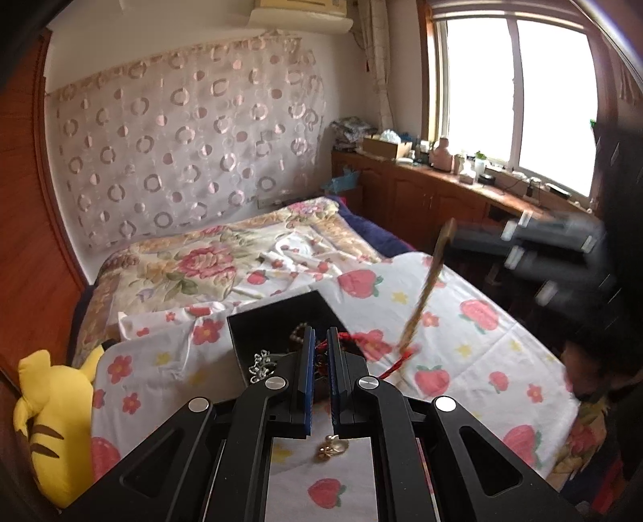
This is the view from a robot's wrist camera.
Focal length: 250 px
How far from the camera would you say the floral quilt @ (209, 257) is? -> 103.6 centimetres
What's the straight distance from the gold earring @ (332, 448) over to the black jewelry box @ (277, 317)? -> 18.0 centimetres
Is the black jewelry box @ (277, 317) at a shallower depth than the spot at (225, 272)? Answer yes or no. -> yes
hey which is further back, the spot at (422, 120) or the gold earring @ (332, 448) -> the spot at (422, 120)
